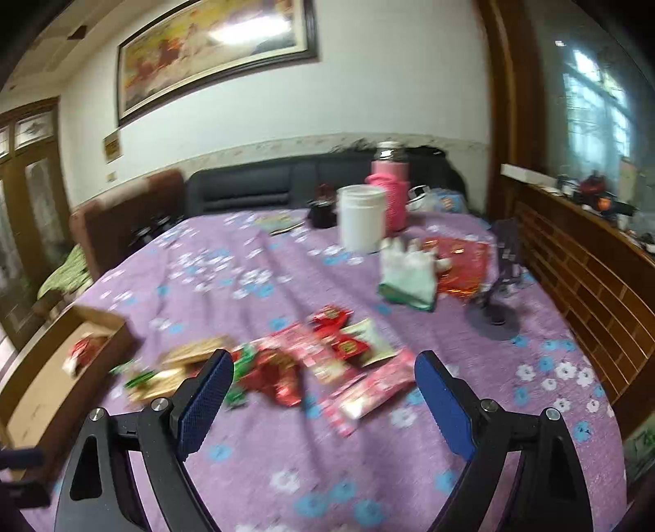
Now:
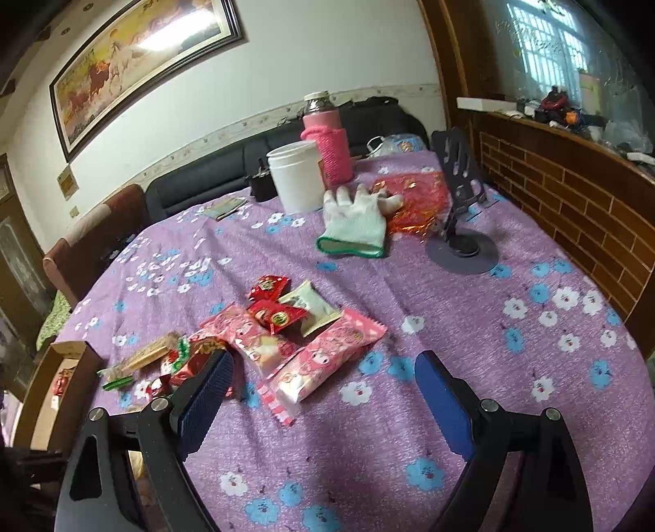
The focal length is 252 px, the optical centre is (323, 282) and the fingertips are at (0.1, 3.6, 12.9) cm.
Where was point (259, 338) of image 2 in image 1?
[328, 360]
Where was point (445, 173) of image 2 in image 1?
[496, 253]
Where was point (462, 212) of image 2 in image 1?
[502, 289]
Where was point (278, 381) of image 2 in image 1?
[342, 399]
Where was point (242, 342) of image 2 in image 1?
[313, 361]
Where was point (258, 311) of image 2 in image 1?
[327, 336]
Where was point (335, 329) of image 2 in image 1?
[394, 364]
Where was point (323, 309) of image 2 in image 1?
[382, 346]
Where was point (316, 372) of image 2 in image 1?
[376, 396]
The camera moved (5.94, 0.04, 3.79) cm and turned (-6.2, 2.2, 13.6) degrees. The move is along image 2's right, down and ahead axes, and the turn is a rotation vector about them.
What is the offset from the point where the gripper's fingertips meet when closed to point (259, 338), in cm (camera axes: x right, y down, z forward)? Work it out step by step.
Match in image 1: (328, 360)
Lens distortion: small
Corrected for the turn = (328, 360) rotated by (6.2, -2.2, -13.6) degrees = (333, 329)
Parallax in x = 333 - 259 = 74 px
Pixels from centre = 333 - 323 = 10 px
Depth = (focal length * move right - pixels from centre * move ahead) / parallax = (252 * 5.94 - 10 * 3.79) / 74 = (1496.88 - 37.9) / 74 = 1458.98 / 74 = 19.7 cm
Right of the camera ≈ -5.2 cm
Down from the camera ≈ 4.6 cm
From the fingertips = (right, down, depth) - fingertips = (-5.2, 4.6, 19.7) - (0.1, 3.6, 12.9) = (-5.3, 1.0, 6.8) cm
Would closing now pinch that exact spot? no
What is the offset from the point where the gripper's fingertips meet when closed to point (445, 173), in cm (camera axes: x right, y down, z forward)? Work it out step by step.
Match in image 1: (496, 253)
Lens distortion: too large to triangulate
Depth ≈ 18.1 cm
Right of the camera ≈ 10.3 cm
Down from the camera ≈ -9.2 cm
From the fingertips = (right, down, depth) - fingertips = (10.3, -9.2, 18.1) - (0.1, 3.6, 12.9) = (10.2, -12.8, 5.2) cm
Would closing now pinch that exact spot? no
